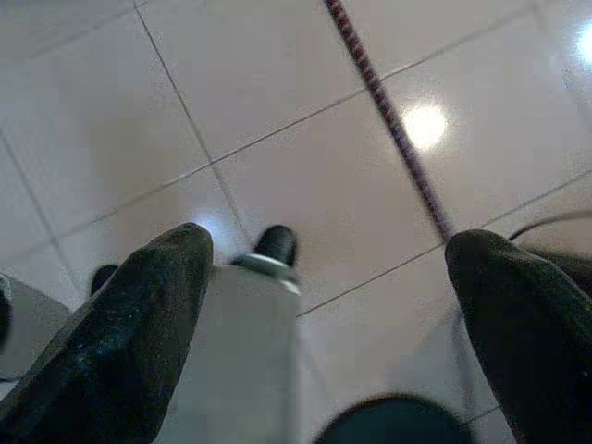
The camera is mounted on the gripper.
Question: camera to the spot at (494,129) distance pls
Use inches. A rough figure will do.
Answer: 25 in

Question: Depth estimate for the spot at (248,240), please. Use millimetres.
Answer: 640 mm

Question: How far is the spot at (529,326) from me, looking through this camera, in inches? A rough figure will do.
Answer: 3 in

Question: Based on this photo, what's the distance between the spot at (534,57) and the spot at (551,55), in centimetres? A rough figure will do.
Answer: 3 cm

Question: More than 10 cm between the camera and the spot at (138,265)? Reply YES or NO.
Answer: NO

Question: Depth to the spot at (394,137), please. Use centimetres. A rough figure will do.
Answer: 63 cm

